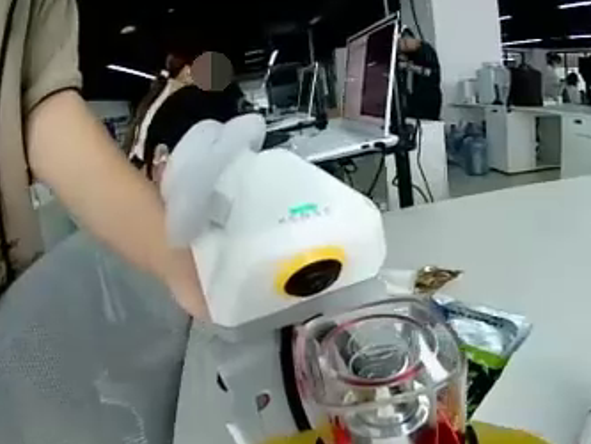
[request] Give the depth of the spot at pixel x=295, y=180 relative to the camera. I need it in centimetres.
[reply] 13.1 cm.
[request] Would you say the spot at pixel x=157, y=407 or the spot at pixel x=86, y=267 is farther from the camera?
[reply] The spot at pixel x=86, y=267.
[request] Estimate how far the spot at pixel x=157, y=407 lies from the spot at pixel x=268, y=400 in the physical scene. I need it in centimetres.
[reply] 22.9 cm.
[request] quick check: the spot at pixel x=329, y=325 or the spot at pixel x=412, y=212 closer to cam?
[reply] The spot at pixel x=329, y=325.
[request] In this picture, how far from the camera is the spot at pixel x=268, y=400? I need it in centimetres.
[reply] 14.5 cm.
[request] dist the spot at pixel x=412, y=212 to the spot at pixel x=86, y=267? I need it in centimetres.
[reply] 54.2 cm.
[request] distance the spot at pixel x=329, y=325 and the spot at pixel x=295, y=180
I need it in centimetres.
[reply] 5.5 cm.
[request] Looking at this photo, what's the depth of the spot at pixel x=325, y=297? I need it in centimetres.
[reply] 14.8 cm.
